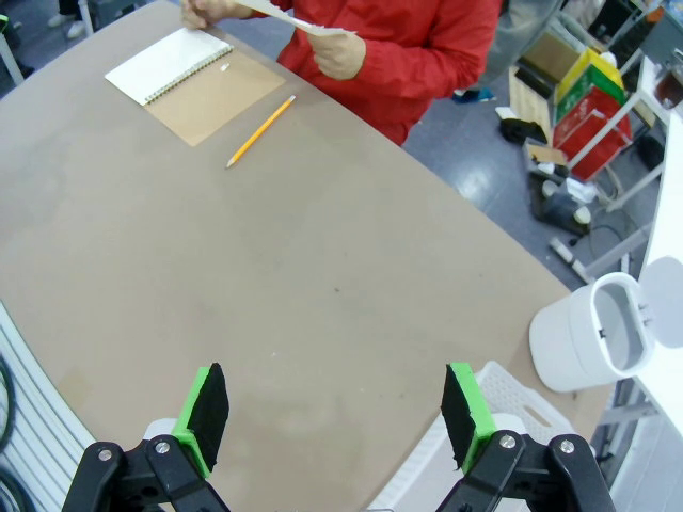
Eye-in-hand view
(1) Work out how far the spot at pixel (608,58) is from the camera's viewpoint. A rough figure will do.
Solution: ~192 centimeters
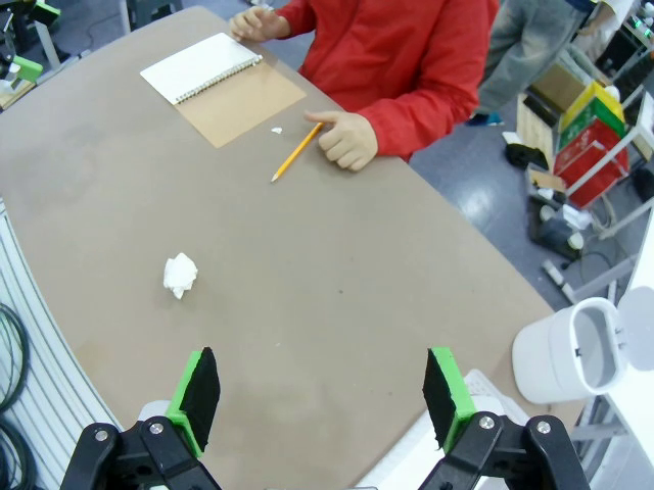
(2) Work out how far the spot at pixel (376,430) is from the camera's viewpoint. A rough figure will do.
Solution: ~44 centimeters
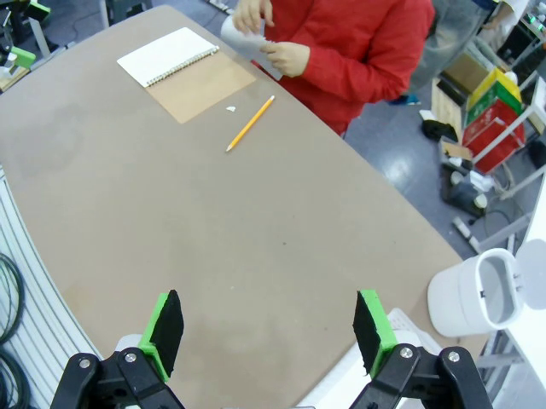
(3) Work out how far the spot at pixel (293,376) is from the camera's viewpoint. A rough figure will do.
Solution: ~42 centimeters
